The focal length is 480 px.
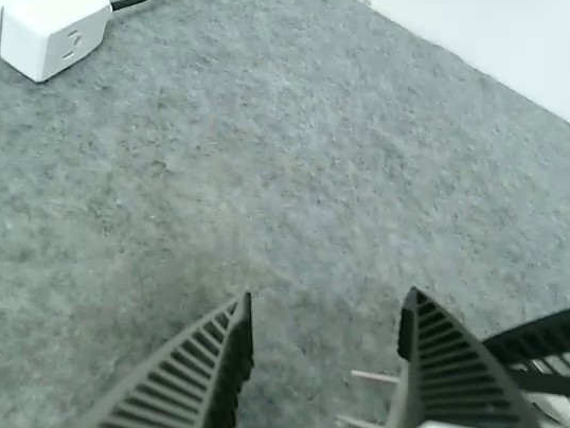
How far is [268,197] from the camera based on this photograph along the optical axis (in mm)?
214

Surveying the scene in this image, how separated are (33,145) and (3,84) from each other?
0.085 ft

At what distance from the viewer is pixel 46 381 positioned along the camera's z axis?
0.149 m

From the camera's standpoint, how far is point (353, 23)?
297 mm

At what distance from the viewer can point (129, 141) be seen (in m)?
0.192

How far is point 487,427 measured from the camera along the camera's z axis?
77 mm

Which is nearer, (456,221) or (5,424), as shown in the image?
(5,424)

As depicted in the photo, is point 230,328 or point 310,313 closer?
point 230,328

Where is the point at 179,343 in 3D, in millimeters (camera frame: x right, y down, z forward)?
(-23, 28, 104)

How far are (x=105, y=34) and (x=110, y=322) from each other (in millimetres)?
120

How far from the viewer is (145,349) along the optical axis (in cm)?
16.5

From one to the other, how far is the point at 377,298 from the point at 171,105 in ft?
0.418

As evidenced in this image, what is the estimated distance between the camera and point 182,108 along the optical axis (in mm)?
211

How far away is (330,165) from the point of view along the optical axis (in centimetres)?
24.1

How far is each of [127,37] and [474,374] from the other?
19.1 cm

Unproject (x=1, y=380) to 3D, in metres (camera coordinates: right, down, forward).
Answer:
(-0.084, 0.049, 0.143)

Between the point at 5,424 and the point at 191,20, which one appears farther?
the point at 191,20

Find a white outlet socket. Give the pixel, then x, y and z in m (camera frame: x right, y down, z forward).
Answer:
(47, 20), at (-0.087, -0.071, 0.180)
